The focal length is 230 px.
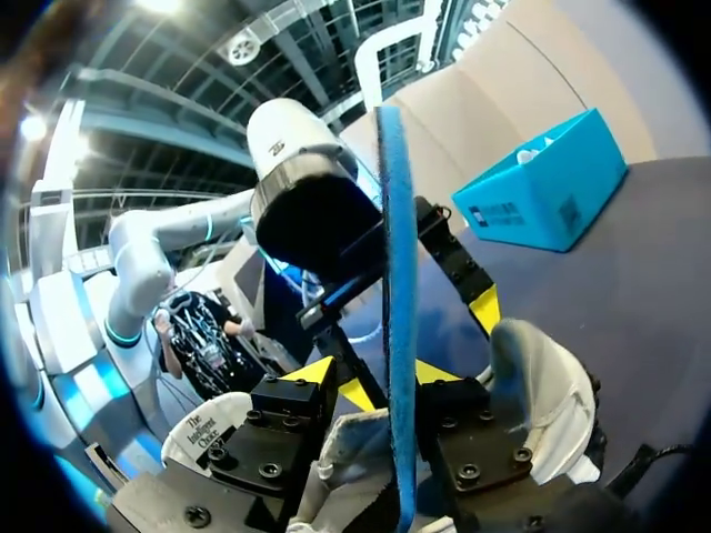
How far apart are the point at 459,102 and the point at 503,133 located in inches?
19.61

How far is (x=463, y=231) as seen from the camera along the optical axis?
77.7cm

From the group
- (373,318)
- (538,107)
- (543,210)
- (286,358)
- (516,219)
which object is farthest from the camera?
(286,358)

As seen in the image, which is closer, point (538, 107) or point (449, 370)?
point (449, 370)

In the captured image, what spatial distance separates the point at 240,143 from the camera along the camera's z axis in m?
4.072

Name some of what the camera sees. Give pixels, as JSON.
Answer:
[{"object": "insole", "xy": [397, 322]}]

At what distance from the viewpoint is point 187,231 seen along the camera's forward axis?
1.309 feet

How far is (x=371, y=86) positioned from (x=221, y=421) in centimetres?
553.1

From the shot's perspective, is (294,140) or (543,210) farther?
(543,210)

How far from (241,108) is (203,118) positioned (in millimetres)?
816

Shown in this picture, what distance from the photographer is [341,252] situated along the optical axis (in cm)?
16.1

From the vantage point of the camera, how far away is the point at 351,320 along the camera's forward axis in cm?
81.5

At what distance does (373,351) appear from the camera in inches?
18.11

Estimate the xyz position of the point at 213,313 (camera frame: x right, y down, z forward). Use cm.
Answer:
(-86.3, 22.2, 106.0)

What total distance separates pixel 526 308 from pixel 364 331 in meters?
0.437

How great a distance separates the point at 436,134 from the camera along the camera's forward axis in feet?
5.642

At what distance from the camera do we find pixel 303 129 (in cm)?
19.2

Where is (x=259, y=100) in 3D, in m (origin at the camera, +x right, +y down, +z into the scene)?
(-2.259, -3.485, 3.359)
